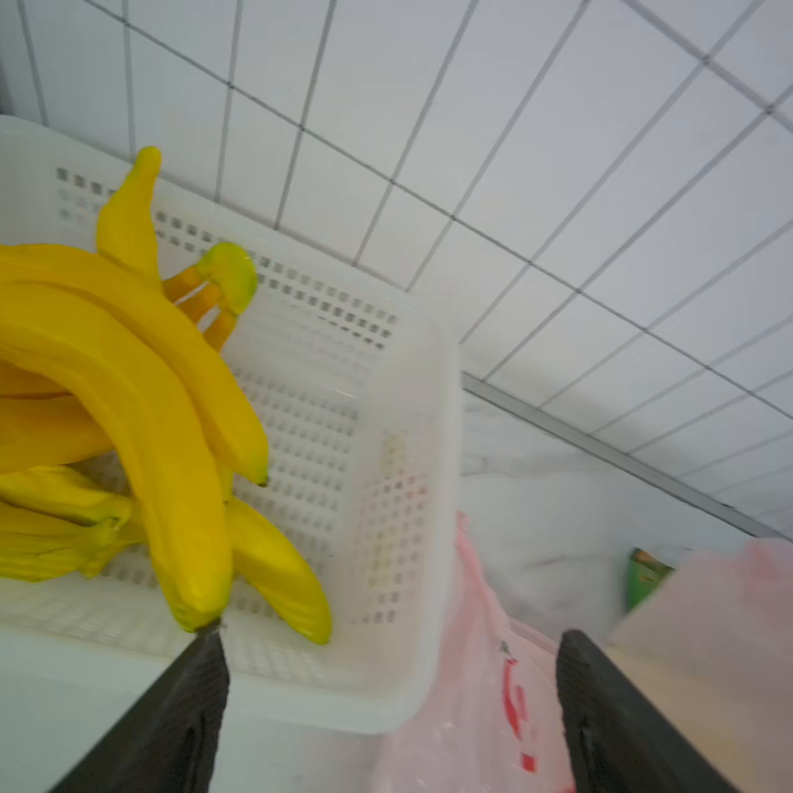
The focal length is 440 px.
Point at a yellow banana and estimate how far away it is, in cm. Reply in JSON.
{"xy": [125, 229], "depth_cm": 25.7}
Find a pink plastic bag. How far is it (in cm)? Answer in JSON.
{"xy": [500, 681], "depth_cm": 34.2}
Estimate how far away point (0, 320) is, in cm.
20.0
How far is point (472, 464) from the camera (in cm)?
42.4
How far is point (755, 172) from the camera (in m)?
0.297
